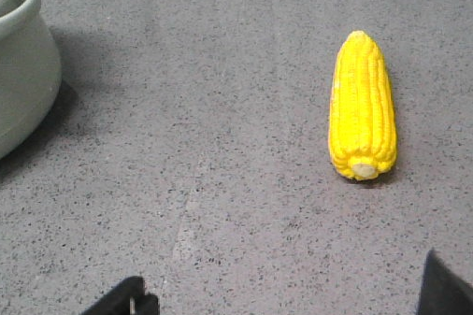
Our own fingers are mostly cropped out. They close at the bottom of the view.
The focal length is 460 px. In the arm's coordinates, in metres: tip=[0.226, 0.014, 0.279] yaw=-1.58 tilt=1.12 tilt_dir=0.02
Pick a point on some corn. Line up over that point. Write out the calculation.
Corn: at (361, 141)
Going straight down, the gripper lands: below the image
Offset right in the image ≈ 0.048 m
Offset up in the image ≈ 0.192 m
Image right, in the arm's axes = (cos(yaw), sin(yaw)) = (cos(-1.58), sin(-1.58)) = (-0.009, -1.000)
Image up, in the arm's axes = (-sin(yaw), cos(yaw)) = (1.000, -0.009)
Move = offset right * image right + offset up * image up = 0.048 * (-0.009, -1.000) + 0.192 * (1.000, -0.009) = (0.192, -0.050) m
Target = tip + move = (0.226, 0.014) + (0.192, -0.050) = (0.418, -0.036) m
Distance to move = sqrt(0.192^2 + (-0.050)^2) = 0.198 m
Lined up already (within 0.02 m)? 0.198 >= 0.02, so no
